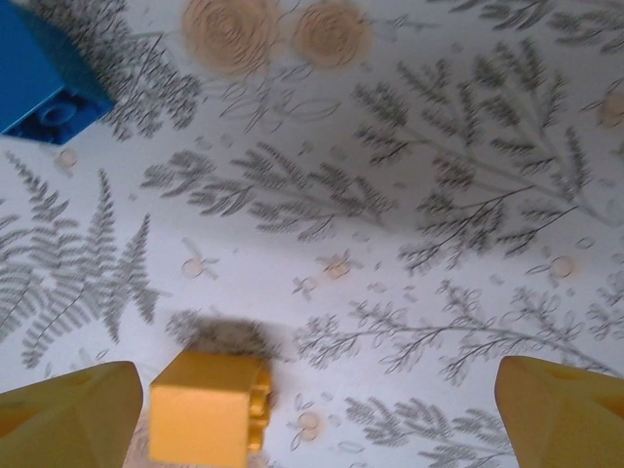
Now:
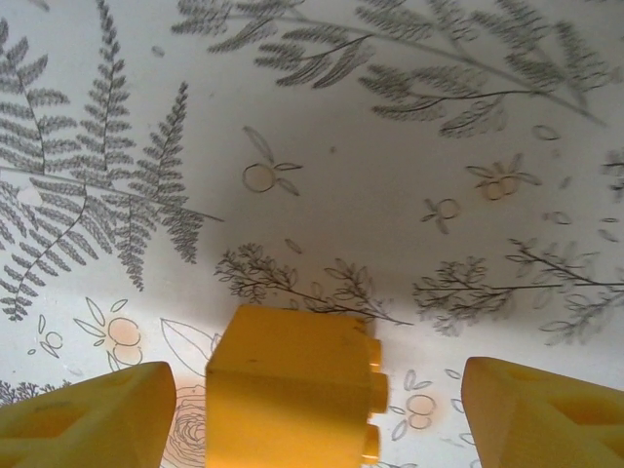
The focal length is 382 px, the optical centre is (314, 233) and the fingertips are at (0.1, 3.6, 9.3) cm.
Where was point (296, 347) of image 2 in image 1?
[209, 375]
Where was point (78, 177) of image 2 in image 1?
[80, 271]
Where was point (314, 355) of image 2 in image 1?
[218, 379]
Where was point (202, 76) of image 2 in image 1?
[158, 210]
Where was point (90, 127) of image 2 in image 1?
[90, 240]
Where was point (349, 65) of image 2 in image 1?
[242, 203]
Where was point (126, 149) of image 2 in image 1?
[111, 253]
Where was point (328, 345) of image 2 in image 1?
[230, 373]
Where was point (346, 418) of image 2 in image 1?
[234, 418]
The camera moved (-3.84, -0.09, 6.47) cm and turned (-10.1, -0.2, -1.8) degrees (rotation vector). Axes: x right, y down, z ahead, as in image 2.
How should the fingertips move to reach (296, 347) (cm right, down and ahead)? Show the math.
Match in image 1: (209, 375)
Lens distortion: small
Without the rotation = (209, 375) rotated by (10.1, 0.2, 1.8) degrees = (212, 299)
Parallax in x = 212 - 296 = -84 px
Pixels from centre = 212 - 314 = -102 px
Depth = (focal length · move right - pixels from centre · move ahead) / parallax = (382 · (-3.84) - (-102) · 6.47) / (-84) = (-1466.88 - (-659.94)) / (-84) = -806.94 / (-84) = 9.6 cm
Right of the camera = (x - centre x) · depth / focal length = (296 - 314) · 9.6 / 382 = -0.5 cm
Down from the camera = (y - centre y) · depth / focal length = (347 - 233) · 9.6 / 382 = 2.9 cm
Offset = (right, down, depth) - fingertips = (-0.5, 2.9, 9.6) - (0.1, 3.6, 9.3) = (-0.6, -0.7, 0.3) cm
Between the fingers? maybe
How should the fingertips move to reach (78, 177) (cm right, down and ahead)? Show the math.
Match in image 1: (80, 271)
Lens distortion: small
Without the rotation = (80, 271) rotated by (10.1, 0.2, 1.8) degrees = (82, 196)
Parallax in y = 196 - 177 = 19 px
Pixels from centre = 196 - 233 = -37 px
Depth = (focal length · move down - pixels from centre · move ahead) / parallax = (382 · (-0.09) - (-37) · 6.47) / 19 = (-34.38 - (-239.39)) / 19 = 205.01 / 19 = 10.8 cm
Right of the camera = (x - centre x) · depth / focal length = (78 - 314) · 10.8 / 382 = -6.7 cm
Down from the camera = (y - centre y) · depth / focal length = (177 - 233) · 10.8 / 382 = -1.6 cm
Offset = (right, down, depth) - fingertips = (-6.7, -1.6, 10.8) - (0.1, 3.6, 9.3) = (-6.8, -5.2, 1.5) cm
Between the fingers? no
